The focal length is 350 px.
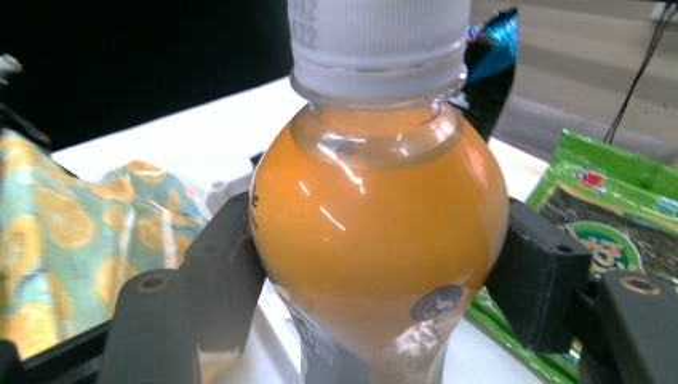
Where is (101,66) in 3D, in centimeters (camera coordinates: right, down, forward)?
(-60.8, -32.1, 88.6)

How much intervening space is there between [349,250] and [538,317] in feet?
0.149

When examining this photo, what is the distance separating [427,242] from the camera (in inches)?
2.40

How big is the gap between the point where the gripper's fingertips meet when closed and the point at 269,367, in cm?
16.8

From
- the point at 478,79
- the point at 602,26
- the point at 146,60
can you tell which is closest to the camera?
the point at 478,79

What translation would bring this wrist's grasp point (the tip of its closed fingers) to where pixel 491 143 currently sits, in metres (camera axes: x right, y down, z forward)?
(0.185, -0.067, 0.326)

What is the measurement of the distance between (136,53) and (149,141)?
0.601 metres

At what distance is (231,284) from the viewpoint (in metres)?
0.071

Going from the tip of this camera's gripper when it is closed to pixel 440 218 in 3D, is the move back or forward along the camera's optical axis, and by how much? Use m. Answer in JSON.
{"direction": "back", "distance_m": 0.050}

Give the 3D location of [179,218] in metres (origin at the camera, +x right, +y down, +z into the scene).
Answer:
(-0.139, 0.024, 0.305)

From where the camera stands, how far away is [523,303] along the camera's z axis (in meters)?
0.077

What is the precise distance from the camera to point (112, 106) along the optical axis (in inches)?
36.85

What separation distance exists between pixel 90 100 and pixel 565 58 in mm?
1505

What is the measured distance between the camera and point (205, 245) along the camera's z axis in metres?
0.075

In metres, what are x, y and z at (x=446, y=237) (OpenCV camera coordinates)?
(0.019, 0.008, 0.062)

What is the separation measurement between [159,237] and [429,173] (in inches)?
10.65

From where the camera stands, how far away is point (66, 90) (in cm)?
86.9

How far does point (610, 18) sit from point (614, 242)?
4.048ft

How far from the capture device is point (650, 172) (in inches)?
8.43

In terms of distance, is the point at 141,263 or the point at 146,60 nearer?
the point at 141,263

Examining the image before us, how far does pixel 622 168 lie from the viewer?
22.5 centimetres

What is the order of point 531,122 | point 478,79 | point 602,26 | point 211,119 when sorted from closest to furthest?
1. point 478,79
2. point 211,119
3. point 602,26
4. point 531,122

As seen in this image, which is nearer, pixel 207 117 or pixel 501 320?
pixel 501 320

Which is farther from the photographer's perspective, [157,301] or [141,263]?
[141,263]

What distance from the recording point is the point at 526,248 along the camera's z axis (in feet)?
0.247

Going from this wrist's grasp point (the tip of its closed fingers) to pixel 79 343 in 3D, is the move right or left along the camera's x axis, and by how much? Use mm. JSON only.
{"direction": "left", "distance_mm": 55}
